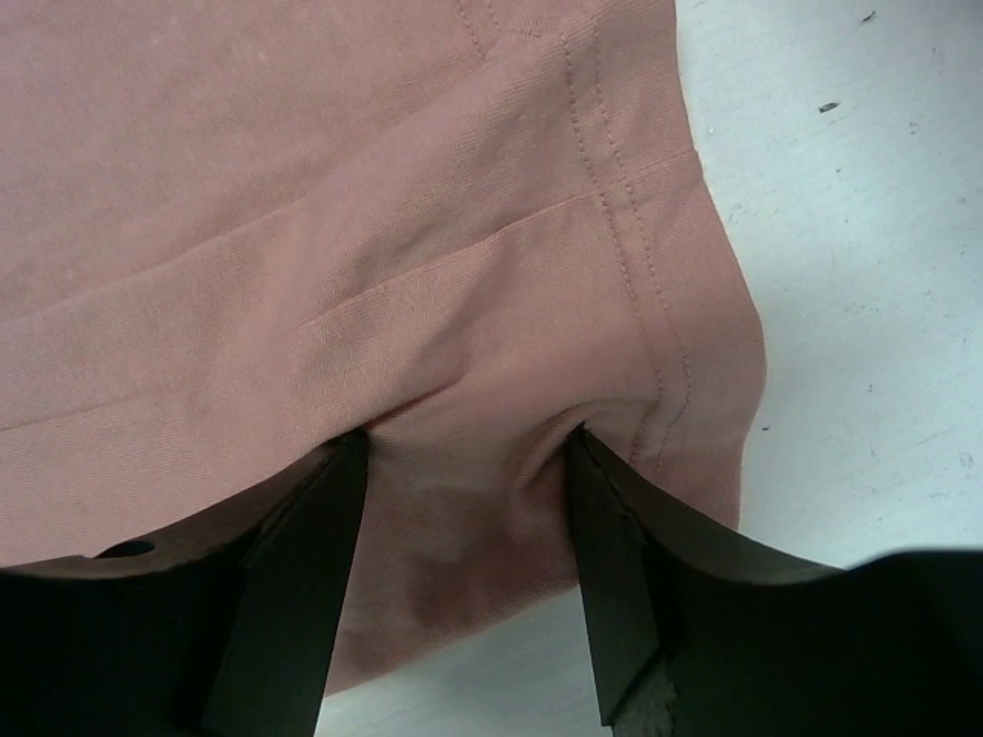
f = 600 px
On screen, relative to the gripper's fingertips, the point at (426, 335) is higher.
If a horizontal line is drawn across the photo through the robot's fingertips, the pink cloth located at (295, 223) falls above it.
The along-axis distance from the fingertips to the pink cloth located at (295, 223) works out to 39 millimetres.
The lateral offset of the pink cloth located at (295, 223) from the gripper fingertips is 42 millimetres to the left.
